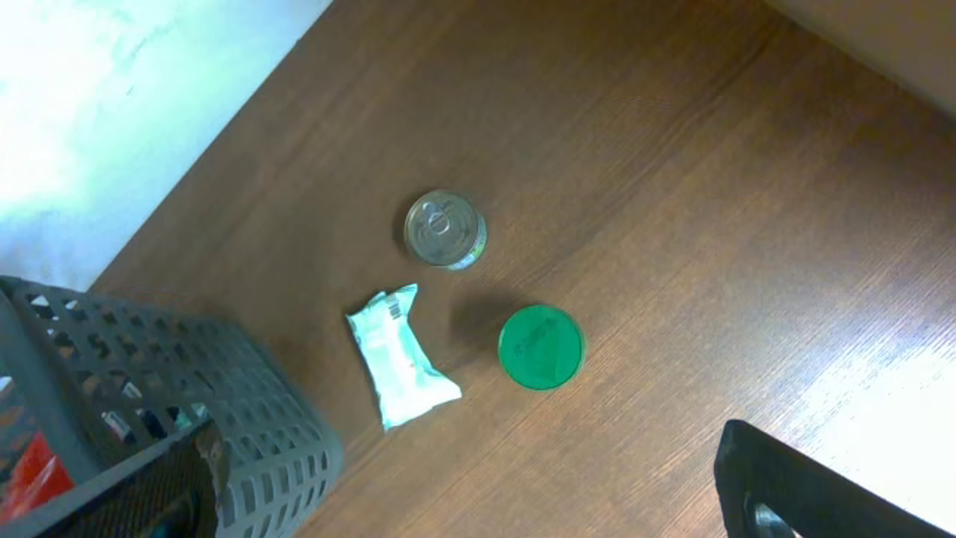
**Given the fingertips' 300 millimeters straight-line range, does the pale mint packet lie out of range? (yes/no)**
yes

**Relative to the pale mint packet near (413, 387), how far left/right, up/down and forward/back is the green-lidded jar near (542, 344), using the camera's directions? Measure in mm. Roughly is fine.**
right: 110 millimeters; up: 53 millimeters; back: 78 millimeters

